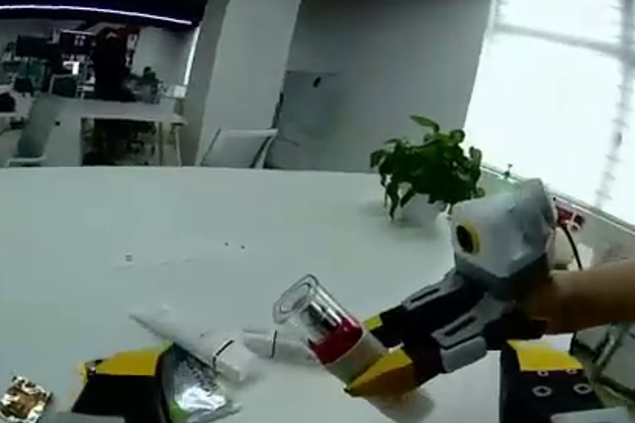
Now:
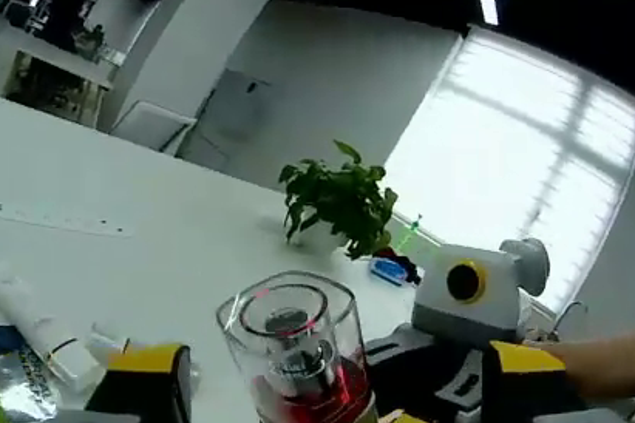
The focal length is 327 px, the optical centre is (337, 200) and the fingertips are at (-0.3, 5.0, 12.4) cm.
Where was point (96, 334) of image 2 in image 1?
[249, 333]
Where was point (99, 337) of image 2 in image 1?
[252, 335]
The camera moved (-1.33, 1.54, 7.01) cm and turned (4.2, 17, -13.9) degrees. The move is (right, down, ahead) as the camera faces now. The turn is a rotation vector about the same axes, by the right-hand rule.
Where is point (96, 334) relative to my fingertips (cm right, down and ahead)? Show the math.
In image 1: (249, 333)
Lens distortion: too large to triangulate
Estimated depth ≈ 23.2 cm
Right of the camera ≈ -23.3 cm
Down from the camera ≈ 12.9 cm
Offset = (right, down, depth) - fingertips = (-23.3, 12.9, 23.2) - (-0.3, 5.0, 12.4) = (-23.0, 7.9, 10.8) cm
If I closed now, would that point be between the fingertips? no
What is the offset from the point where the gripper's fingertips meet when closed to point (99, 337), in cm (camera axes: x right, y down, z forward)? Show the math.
In image 1: (252, 335)
Lens distortion: too large to triangulate
Estimated depth ≈ 23.2 cm
Right of the camera ≈ -23.0 cm
Down from the camera ≈ 13.2 cm
Offset = (right, down, depth) - fingertips = (-23.0, 13.2, 23.2) - (-0.3, 5.0, 12.4) = (-22.7, 8.2, 10.8) cm
If I closed now, would that point be between the fingertips? no
